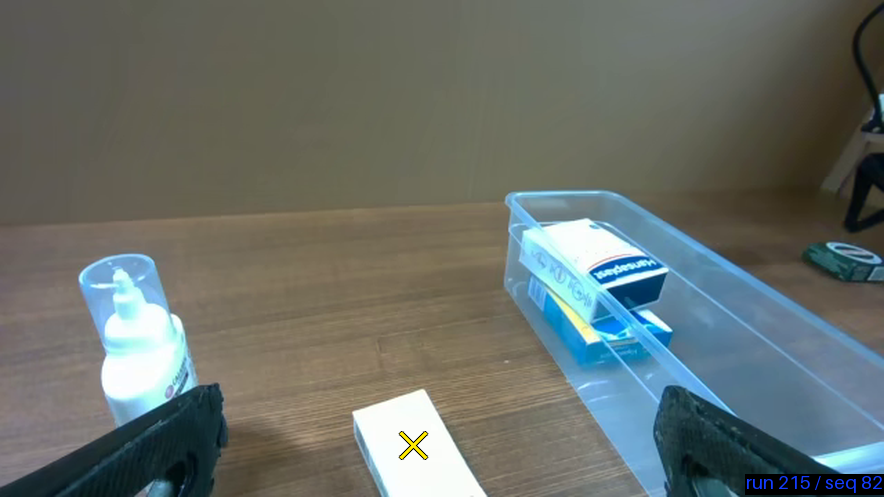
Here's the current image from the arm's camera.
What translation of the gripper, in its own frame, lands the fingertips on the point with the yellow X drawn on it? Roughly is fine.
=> left: 2 centimetres, down: 15 centimetres, forward: 12 centimetres
